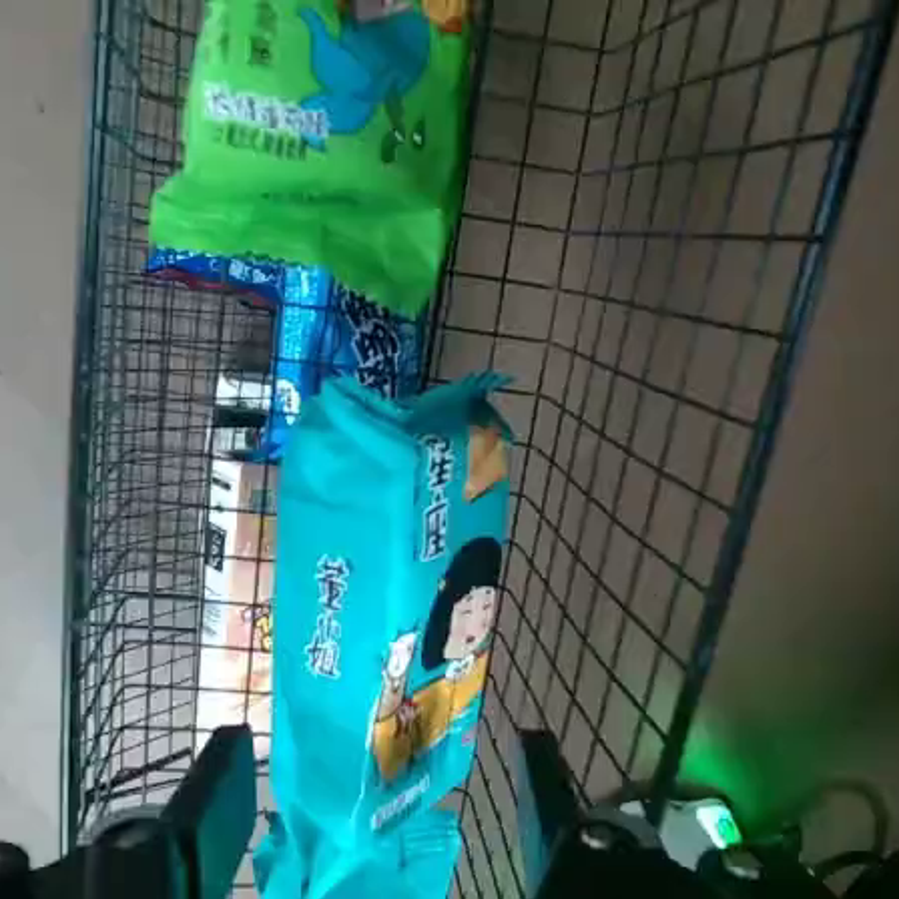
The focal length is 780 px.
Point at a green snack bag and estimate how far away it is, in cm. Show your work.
Location: (324, 111)
Opposite edges: (189, 90), (460, 163)
Size in pixels = √((460 − 189)² + (163 − 90)²) = 281 px
True size ≈ 4.8 cm
Distance = focal length × true size ÷ size in pixels = 780 × 4.8 ÷ 281 = 13.3 cm
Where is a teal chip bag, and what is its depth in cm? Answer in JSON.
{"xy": [392, 486], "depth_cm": 14.0}
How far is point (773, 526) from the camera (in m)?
0.619
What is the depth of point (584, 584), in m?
0.607
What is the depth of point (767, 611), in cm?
64.3
